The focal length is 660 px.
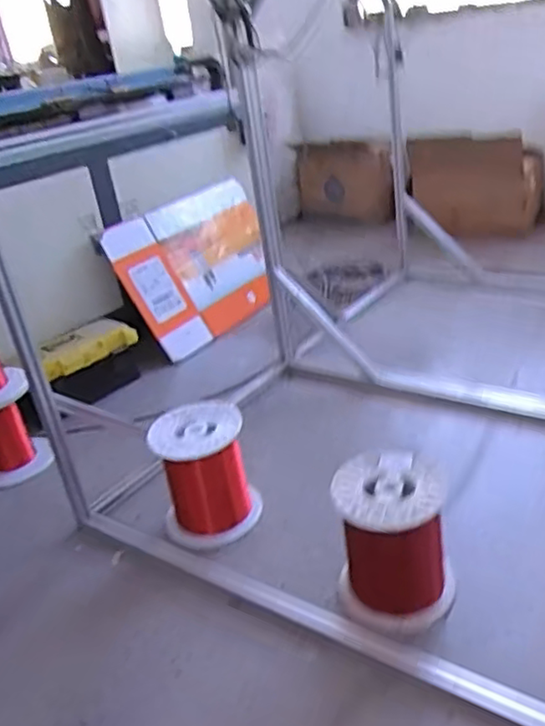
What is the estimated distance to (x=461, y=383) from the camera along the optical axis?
1801 millimetres

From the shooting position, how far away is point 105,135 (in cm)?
205.5

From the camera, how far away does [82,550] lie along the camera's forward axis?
1.390 m

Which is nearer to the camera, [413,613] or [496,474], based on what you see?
[413,613]

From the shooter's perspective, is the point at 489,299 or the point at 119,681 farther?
the point at 489,299

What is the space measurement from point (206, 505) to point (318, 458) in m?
0.506

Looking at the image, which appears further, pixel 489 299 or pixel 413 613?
pixel 489 299

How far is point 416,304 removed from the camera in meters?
2.453

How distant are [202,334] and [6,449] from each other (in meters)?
0.770

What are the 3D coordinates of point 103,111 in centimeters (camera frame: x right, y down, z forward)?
(-54.7, -81.4, 216.0)

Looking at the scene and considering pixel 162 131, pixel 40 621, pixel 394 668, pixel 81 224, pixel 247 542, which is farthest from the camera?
pixel 162 131

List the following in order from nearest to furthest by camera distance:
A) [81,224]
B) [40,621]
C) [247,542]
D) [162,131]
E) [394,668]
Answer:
[394,668] < [40,621] < [247,542] < [81,224] < [162,131]

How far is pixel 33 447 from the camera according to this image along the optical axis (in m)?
1.718

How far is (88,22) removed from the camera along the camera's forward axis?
227.4 cm

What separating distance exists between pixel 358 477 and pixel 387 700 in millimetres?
351

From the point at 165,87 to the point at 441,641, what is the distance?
203.6 cm

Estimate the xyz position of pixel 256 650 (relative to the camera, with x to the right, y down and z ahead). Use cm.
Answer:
(-2.7, 49.0, 112.7)

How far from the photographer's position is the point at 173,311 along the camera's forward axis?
2199 millimetres

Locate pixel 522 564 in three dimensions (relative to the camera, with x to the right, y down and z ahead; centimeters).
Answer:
(49.2, 39.6, 128.0)

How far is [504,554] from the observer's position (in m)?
1.296

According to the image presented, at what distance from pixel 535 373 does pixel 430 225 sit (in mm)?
806

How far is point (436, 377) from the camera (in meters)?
1.841

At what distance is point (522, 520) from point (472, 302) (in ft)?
4.007
